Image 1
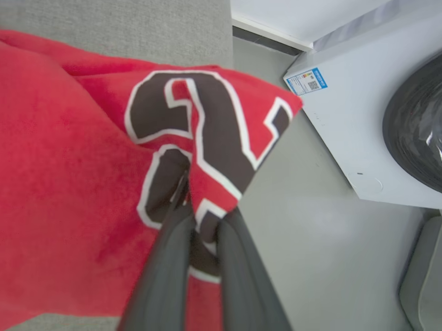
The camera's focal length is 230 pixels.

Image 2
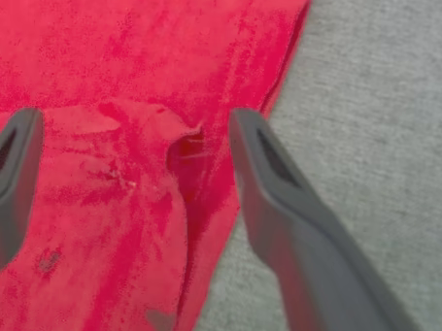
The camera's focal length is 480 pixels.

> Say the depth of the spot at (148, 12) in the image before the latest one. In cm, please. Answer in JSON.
{"value_cm": 17.3}
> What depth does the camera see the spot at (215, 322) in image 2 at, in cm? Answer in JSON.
{"value_cm": 14.2}
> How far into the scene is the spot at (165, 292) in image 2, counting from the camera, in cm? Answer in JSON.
{"value_cm": 13.6}
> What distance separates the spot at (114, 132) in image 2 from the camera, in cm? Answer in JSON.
{"value_cm": 14.5}
